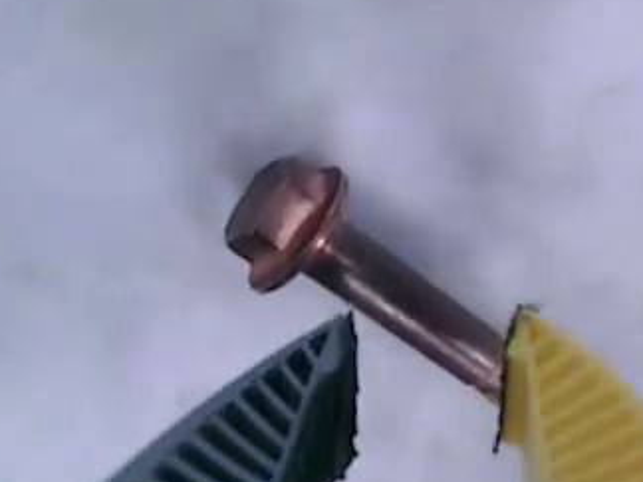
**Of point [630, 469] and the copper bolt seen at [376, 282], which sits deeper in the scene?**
The copper bolt seen at [376, 282] is further.

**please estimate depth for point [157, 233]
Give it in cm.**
14.4 centimetres from the camera.

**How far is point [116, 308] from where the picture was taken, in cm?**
Roughly 15.0 centimetres.

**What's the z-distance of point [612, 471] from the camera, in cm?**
Looks like 9.5 centimetres.

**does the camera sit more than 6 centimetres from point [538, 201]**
yes

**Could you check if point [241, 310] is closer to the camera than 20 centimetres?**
yes

